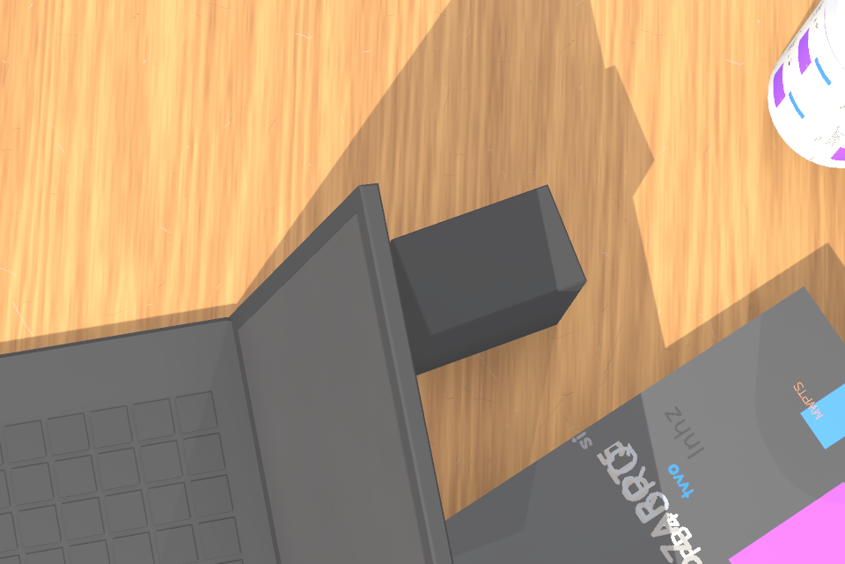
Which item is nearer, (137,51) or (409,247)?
(409,247)

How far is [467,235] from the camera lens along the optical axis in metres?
1.350

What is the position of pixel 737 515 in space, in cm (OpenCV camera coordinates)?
(13.8, 10.2, 138.9)

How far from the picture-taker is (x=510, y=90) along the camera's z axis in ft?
4.782

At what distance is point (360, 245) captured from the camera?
4.028 feet

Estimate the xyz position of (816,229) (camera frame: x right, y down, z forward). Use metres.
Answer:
(0.182, -0.024, 1.458)

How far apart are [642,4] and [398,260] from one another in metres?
0.209

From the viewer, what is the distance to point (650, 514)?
1385 mm

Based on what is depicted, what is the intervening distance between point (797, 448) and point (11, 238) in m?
0.363

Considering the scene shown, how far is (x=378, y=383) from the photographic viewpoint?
122.6 cm

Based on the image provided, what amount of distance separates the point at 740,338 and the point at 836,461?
0.069 meters

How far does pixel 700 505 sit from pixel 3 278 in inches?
12.82

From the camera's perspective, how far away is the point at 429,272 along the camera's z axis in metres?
1.344

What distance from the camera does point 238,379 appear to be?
139.9 centimetres

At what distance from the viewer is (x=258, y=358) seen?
4.499 feet
